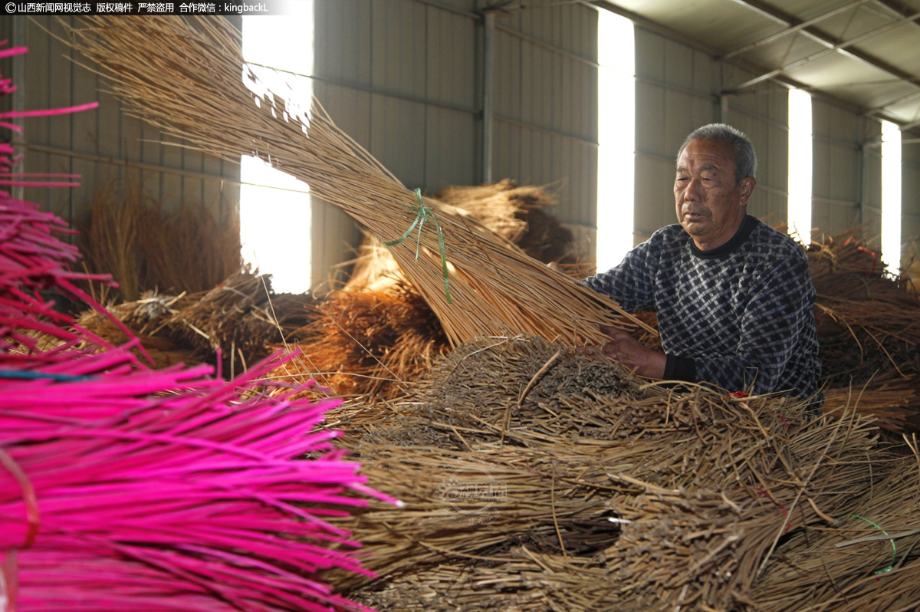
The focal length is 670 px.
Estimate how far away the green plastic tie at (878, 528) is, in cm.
112.7
